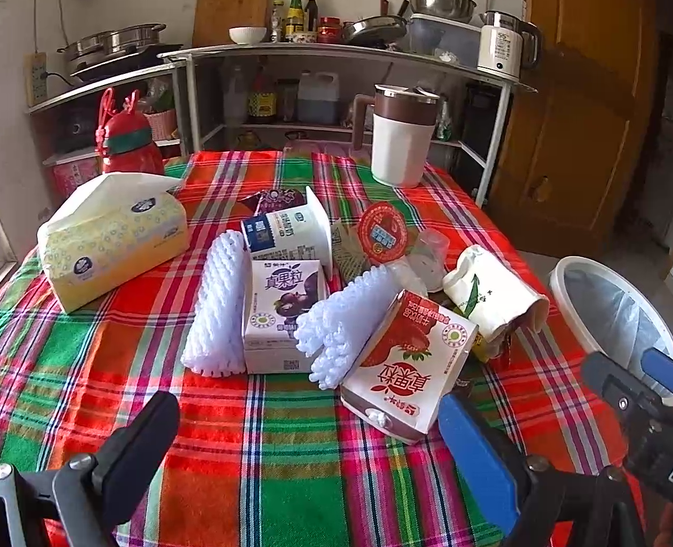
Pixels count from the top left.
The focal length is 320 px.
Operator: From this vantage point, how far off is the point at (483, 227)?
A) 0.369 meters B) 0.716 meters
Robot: A
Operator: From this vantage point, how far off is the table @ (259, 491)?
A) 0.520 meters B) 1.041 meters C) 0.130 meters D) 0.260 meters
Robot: C
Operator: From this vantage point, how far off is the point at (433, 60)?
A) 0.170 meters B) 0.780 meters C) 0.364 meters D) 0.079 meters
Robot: B
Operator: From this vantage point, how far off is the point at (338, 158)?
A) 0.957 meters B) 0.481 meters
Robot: B
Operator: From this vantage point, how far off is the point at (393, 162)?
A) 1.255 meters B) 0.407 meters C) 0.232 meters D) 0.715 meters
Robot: B
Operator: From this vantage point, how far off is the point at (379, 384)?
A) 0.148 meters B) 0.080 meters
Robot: A
